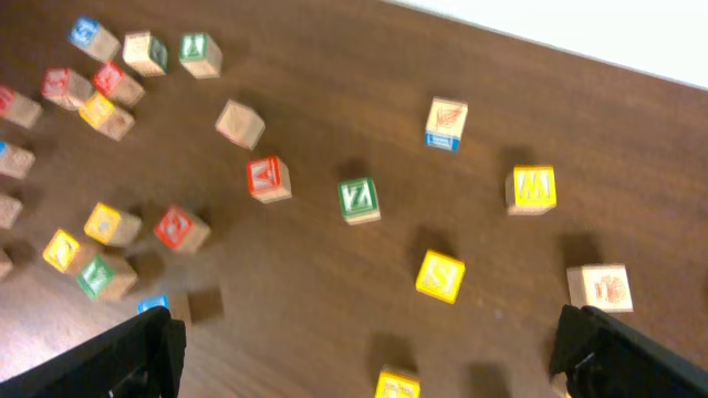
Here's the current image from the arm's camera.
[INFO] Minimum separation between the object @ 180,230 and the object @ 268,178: 56 mm
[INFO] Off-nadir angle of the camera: 17 deg
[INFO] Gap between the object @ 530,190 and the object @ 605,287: 47 mm
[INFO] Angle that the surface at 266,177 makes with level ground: 1 deg
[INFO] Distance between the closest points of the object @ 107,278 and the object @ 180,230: 48 mm
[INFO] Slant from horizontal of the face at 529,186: 4 deg
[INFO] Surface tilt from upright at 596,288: 82 deg
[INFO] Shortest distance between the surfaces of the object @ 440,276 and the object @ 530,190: 61 mm
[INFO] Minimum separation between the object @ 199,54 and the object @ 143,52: 37 mm
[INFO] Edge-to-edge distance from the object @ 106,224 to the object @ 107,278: 10 mm
